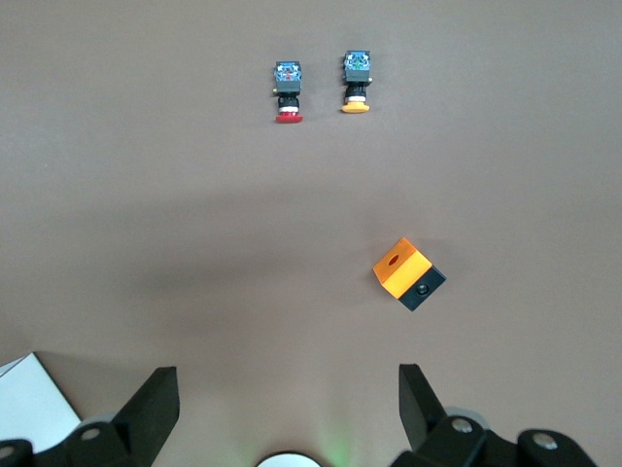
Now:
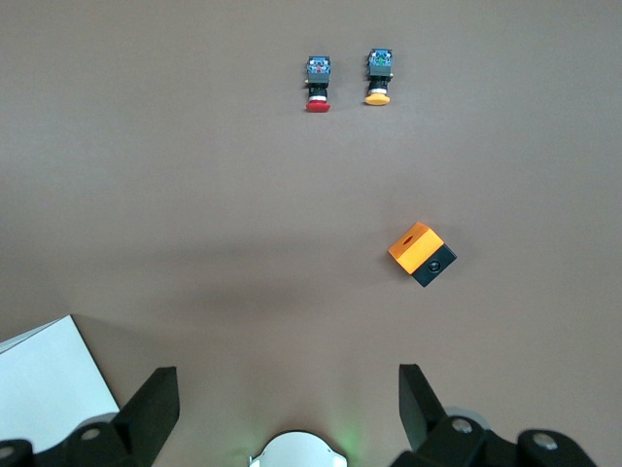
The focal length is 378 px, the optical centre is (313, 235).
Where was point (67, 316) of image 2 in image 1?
[30, 354]
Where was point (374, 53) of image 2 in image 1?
[350, 56]
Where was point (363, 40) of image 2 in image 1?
[338, 40]
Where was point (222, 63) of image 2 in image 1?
[178, 71]
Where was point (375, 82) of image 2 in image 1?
[352, 88]
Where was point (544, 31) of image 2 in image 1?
[538, 24]
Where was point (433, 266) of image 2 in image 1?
[421, 289]
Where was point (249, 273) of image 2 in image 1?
[225, 299]
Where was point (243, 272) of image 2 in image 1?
[218, 299]
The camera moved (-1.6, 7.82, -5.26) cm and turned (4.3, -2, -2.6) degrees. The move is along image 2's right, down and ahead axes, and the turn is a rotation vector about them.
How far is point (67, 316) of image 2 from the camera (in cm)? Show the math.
In image 1: (30, 354)
Lens distortion: small
Without the rotation = (30, 354) rotated by (-4.3, 2, 2.6) degrees = (38, 370)
Parallax in y = 370 - 316 = 54 px
Pixels from centre = 370 - 235 = 135 px
Depth = (focal length * move down - pixels from centre * move ahead) / parallax = (378 * 7.82 - 135 * (-5.26)) / 54 = (2955.96 - (-710.1)) / 54 = 3666.06 / 54 = 67.9 cm
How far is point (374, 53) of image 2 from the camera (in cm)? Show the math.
In image 1: (350, 56)
Lens distortion: small
Without the rotation = (350, 56) rotated by (-4.3, 2, 2.6) degrees = (369, 91)
Parallax in y = 91 - 53 = 38 px
Pixels from centre = 91 - 235 = -144 px
Depth = (focal length * move down - pixels from centre * move ahead) / parallax = (378 * 7.82 - (-144) * (-5.26)) / 38 = (2955.96 - 757.44) / 38 = 2198.52 / 38 = 57.9 cm
